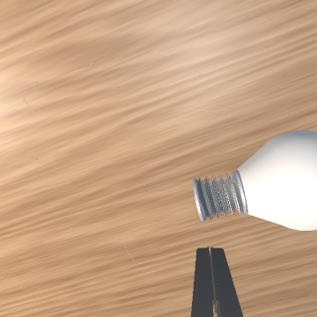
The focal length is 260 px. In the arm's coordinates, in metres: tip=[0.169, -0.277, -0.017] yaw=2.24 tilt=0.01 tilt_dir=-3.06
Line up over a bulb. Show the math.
Bulb: at (287, 183)
Spot straight below the gripper: (204, 201)
Gap right in the picture ≈ 0.038 m
Gap up in the picture ≈ 0.019 m
Picture right, in the arm's axes = (cos(yaw), sin(yaw)) = (cos(2.24), sin(2.24)) = (-0.620, 0.784)
Picture up, in the arm's axes = (-sin(yaw), cos(yaw)) = (-0.784, -0.620)
Move = gap right × picture right + gap up × picture up = 0.038 × (-0.620, 0.784) + 0.019 × (-0.784, -0.620) = (-0.038, 0.018) m
Goal = tip + move = (0.169, -0.277) + (-0.038, 0.018) = (0.131, -0.259) m
Distance to move = √((-0.038)² + 0.018²) = 0.042 m
Lined up to begin with (within 0.02 m)? 0.042 ≥ 0.02, so no
